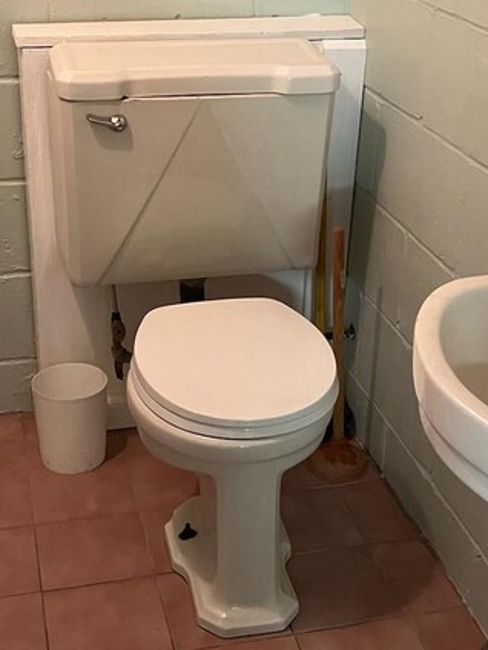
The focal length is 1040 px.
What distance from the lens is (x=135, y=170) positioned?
204 centimetres

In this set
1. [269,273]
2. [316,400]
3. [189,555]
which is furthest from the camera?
[269,273]

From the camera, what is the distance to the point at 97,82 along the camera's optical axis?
1943 millimetres

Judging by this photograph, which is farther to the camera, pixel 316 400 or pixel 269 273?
pixel 269 273

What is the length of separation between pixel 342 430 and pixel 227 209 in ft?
2.07

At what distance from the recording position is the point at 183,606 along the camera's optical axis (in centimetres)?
195

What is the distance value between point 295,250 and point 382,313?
9.4 inches

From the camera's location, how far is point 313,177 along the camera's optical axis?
213 centimetres

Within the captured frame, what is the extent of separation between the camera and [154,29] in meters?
2.19

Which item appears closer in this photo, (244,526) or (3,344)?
(244,526)

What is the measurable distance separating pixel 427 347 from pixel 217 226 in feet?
3.46

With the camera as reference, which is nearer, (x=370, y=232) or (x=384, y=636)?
(x=384, y=636)

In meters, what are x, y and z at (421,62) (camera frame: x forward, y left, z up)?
(1.97, -0.34, 0.50)

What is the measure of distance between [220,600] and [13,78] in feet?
3.81

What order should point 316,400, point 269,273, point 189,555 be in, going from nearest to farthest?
point 316,400, point 189,555, point 269,273

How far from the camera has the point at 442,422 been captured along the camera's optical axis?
1.07m

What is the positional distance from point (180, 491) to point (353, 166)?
32.3 inches

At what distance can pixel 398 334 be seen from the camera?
2185mm

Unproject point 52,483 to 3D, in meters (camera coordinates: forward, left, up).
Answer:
(2.30, 0.43, -0.35)

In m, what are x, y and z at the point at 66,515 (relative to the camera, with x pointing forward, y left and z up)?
(2.20, 0.38, -0.41)

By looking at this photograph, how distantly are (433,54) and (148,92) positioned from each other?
21.3 inches

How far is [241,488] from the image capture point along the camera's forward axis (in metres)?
1.78

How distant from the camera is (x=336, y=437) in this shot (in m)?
2.41
